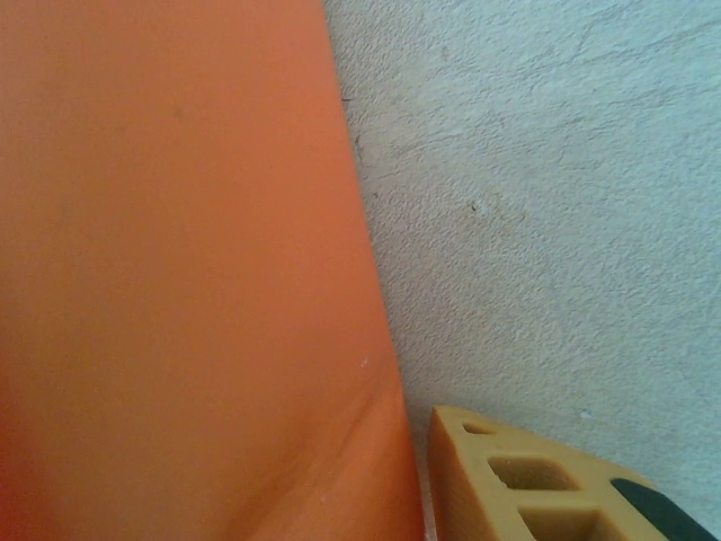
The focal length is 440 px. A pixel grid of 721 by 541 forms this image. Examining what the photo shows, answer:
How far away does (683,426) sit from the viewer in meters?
0.077

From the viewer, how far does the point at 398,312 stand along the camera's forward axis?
0.091 m

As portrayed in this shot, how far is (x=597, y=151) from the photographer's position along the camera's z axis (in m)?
0.072

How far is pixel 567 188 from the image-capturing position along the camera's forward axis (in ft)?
0.247

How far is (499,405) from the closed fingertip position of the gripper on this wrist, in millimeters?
29

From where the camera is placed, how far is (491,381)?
0.087m

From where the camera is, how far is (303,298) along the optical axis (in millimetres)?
68

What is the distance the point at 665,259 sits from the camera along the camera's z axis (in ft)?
0.237

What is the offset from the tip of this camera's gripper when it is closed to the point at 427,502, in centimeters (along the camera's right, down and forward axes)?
(1.4, 1.7, 0.2)

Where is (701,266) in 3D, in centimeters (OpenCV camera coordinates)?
(5.5, 0.0, 7.1)

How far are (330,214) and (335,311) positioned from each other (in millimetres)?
17

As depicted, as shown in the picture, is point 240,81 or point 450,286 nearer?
point 240,81

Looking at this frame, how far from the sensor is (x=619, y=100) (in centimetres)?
7.0

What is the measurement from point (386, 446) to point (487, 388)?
0.081ft

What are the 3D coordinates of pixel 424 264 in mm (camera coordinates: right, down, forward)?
(13, -1, 87)

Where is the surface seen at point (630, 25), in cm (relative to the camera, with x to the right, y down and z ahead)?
(4.2, -3.7, 6.7)

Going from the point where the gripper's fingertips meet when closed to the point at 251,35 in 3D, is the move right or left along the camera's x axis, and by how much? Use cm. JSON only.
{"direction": "left", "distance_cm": 1.7}

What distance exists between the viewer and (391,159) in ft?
0.278

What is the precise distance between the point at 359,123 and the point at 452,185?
21 mm

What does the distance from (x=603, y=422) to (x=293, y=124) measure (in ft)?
0.251

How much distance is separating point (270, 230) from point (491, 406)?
56 millimetres
